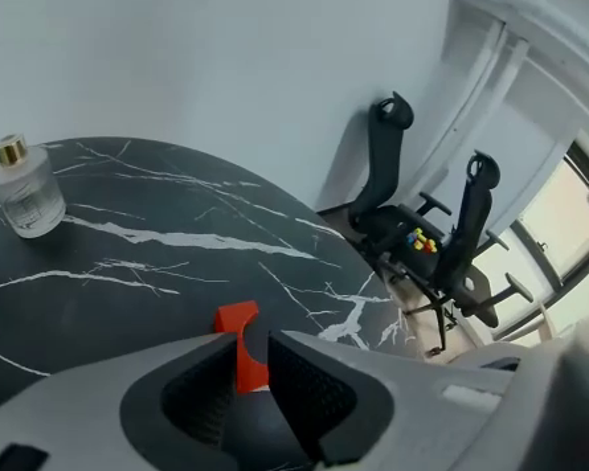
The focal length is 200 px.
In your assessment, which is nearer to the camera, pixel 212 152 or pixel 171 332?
pixel 171 332

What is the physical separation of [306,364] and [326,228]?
25.7 cm

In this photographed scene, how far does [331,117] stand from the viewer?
2.748 feet

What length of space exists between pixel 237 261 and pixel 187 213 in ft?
0.290

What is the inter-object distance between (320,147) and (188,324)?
0.995 m

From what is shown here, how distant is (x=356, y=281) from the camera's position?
265mm

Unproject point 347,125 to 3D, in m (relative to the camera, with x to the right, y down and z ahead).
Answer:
(0.289, -0.566, 0.963)

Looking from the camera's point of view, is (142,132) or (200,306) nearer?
(200,306)

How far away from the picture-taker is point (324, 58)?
57.3 centimetres

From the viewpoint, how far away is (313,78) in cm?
61.4

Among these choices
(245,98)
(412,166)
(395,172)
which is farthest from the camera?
(412,166)

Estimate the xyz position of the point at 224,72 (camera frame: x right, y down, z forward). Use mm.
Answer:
(-166, -429, 408)

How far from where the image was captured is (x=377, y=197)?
1.187 m

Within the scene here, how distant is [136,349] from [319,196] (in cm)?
132.9

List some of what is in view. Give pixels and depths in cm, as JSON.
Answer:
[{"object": "block", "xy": [234, 320], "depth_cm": 13.9}]

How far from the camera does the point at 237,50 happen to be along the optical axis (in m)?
0.386

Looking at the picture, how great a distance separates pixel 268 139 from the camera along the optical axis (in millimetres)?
697

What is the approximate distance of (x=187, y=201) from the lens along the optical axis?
9.08 inches
